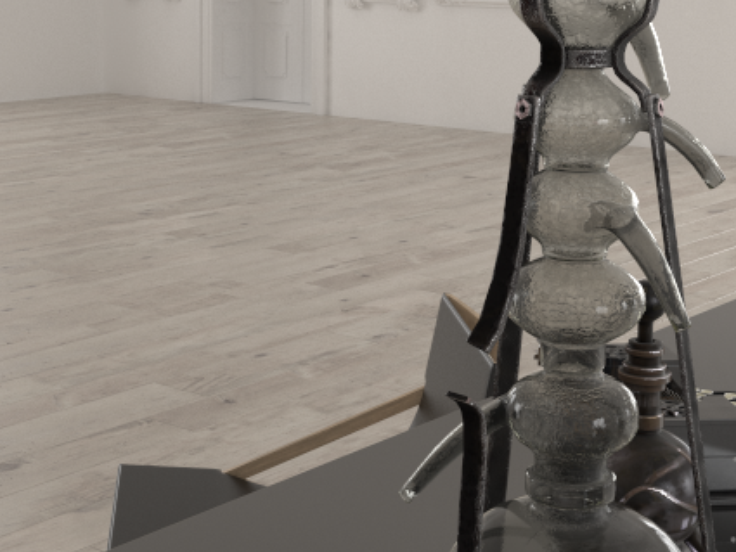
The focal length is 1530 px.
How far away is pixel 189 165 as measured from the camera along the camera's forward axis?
33.6 feet

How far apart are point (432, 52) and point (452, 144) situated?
4.28 feet

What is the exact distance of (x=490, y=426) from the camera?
4.00 ft

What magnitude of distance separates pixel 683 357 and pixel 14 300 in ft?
18.3

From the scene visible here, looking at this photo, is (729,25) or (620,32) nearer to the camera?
(620,32)

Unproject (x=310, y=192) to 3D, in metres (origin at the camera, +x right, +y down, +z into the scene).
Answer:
(-0.34, -0.50, 9.20)

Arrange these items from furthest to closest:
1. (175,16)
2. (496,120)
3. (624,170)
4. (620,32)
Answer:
(175,16) > (496,120) > (624,170) > (620,32)

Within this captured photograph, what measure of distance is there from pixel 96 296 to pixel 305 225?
185 cm

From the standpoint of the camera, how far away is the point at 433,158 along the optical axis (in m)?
10.7

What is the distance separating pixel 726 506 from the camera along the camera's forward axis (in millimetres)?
1770

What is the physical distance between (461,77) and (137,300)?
6263mm

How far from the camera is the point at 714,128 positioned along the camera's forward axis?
36.0ft

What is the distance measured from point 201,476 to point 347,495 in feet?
5.02

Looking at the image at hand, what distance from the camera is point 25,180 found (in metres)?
9.53

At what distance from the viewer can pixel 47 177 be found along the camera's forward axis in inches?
381

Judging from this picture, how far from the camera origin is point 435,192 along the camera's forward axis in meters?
9.24

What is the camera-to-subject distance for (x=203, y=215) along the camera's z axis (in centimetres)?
843

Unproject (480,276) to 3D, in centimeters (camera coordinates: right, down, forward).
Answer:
(51, -1, 702)

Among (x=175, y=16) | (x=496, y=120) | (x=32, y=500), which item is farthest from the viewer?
(x=175, y=16)

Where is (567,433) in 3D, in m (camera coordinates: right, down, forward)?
(0.15, 0.11, 1.16)

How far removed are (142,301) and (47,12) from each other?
8.47 metres

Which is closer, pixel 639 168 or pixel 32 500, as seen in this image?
pixel 32 500

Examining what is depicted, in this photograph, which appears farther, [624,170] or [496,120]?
[496,120]
